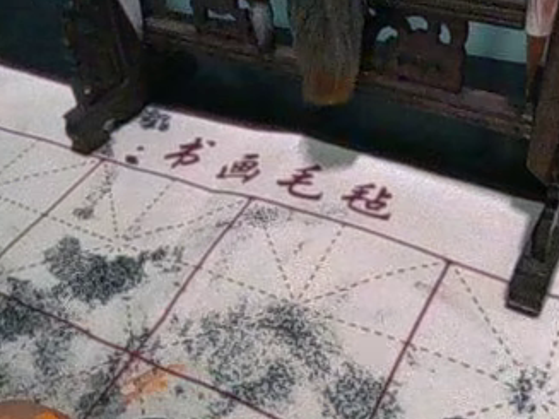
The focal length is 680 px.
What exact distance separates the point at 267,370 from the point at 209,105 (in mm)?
188

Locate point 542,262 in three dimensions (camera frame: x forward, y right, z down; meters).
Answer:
(0.257, 0.101, 0.020)

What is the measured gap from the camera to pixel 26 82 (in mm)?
445

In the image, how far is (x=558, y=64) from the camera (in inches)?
9.48

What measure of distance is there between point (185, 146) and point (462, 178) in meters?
0.15

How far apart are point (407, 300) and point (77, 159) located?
0.20 m

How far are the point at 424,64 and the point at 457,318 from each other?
0.345 feet

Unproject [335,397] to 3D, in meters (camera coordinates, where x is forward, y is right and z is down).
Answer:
(0.250, 0.021, 0.070)

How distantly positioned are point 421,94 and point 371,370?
0.12 meters

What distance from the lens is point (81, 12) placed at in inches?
13.71

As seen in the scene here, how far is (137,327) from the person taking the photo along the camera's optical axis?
286 mm

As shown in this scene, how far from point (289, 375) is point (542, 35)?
0.15 m

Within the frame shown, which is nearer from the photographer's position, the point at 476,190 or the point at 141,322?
the point at 141,322

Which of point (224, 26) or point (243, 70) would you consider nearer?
point (224, 26)

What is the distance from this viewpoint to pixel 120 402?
0.26 m

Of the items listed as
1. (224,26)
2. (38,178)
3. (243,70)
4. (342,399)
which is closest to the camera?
(342,399)

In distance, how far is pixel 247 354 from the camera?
10.57 inches

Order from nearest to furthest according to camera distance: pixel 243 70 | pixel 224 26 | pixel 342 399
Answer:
1. pixel 342 399
2. pixel 224 26
3. pixel 243 70

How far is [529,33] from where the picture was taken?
234 millimetres

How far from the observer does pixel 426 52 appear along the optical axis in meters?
0.28

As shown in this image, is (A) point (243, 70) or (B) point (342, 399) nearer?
(B) point (342, 399)

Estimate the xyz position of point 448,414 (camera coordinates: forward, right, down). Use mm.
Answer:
(237, 60, 73)

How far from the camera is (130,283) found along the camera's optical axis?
1.004 ft
